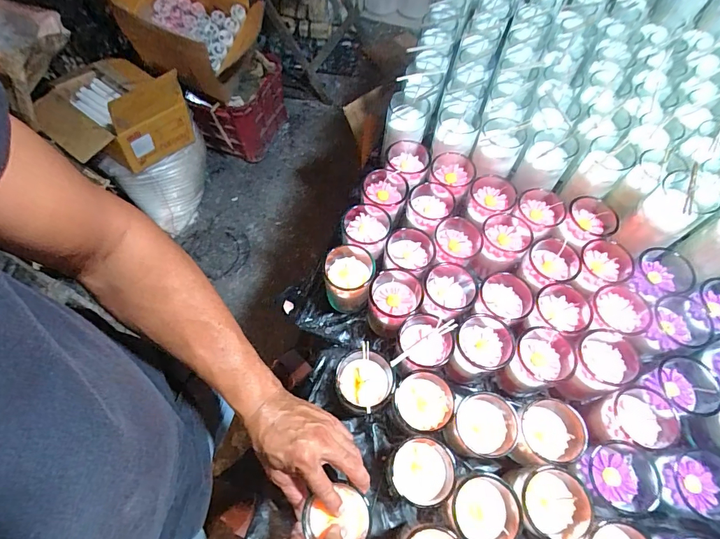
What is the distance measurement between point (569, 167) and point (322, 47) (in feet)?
5.42

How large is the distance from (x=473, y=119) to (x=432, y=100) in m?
0.08

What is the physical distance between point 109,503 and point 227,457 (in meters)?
1.02

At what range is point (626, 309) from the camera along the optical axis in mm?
539

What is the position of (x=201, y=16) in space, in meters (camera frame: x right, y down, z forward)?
(-0.525, -0.835, 1.295)

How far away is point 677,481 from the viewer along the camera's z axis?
0.45 metres

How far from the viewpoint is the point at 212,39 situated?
1.26 meters

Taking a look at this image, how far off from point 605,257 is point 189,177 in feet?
4.56

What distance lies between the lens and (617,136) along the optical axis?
0.64m

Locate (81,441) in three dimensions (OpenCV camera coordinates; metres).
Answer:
(-0.167, 0.104, 0.229)

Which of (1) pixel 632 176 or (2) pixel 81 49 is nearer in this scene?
(1) pixel 632 176

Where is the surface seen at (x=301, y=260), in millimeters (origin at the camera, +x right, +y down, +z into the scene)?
(-222, -34, 1475)

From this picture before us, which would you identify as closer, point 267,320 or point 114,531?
point 114,531

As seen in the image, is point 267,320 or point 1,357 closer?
point 1,357

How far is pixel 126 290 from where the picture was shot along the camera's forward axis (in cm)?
35.2

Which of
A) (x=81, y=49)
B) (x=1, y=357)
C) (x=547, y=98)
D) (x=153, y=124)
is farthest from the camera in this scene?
(x=81, y=49)

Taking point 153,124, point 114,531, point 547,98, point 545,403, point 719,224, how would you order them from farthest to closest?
point 153,124 → point 547,98 → point 719,224 → point 545,403 → point 114,531

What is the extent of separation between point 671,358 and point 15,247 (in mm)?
707

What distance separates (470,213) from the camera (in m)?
0.63

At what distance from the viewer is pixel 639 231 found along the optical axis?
57.7 cm

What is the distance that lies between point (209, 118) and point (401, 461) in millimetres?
1452

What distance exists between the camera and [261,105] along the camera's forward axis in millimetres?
1609

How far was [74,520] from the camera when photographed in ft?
0.71
